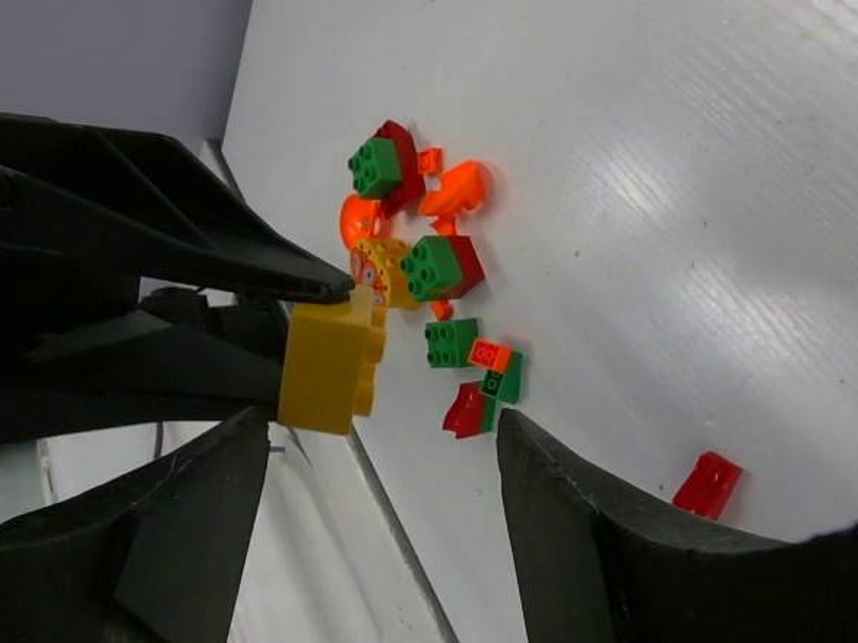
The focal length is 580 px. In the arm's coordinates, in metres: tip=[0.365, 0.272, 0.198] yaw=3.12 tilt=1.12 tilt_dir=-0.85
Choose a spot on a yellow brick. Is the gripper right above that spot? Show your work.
Yellow brick: at (329, 367)
Where the gripper would land: (381, 419)
Error right in the picture ≈ -0.002 m
Error up in the picture ≈ 0.015 m
Picture right, in the arm's axes = (cos(yaw), sin(yaw)) = (cos(3.12), sin(3.12)) = (-1.000, 0.022)
Picture up, in the arm's axes = (-sin(yaw), cos(yaw)) = (-0.022, -1.000)
Move = error right * picture right + error up * picture up = -0.002 * (-1.000, 0.022) + 0.015 * (-0.022, -1.000) = (0.002, -0.015) m
Goal = tip + move = (0.365, 0.272) + (0.002, -0.015) = (0.367, 0.257) m
Length of the move = sqrt(0.002^2 + (-0.015)^2) = 0.015 m
Lined up (within 0.02 m)? 0.015 < 0.02, so yes
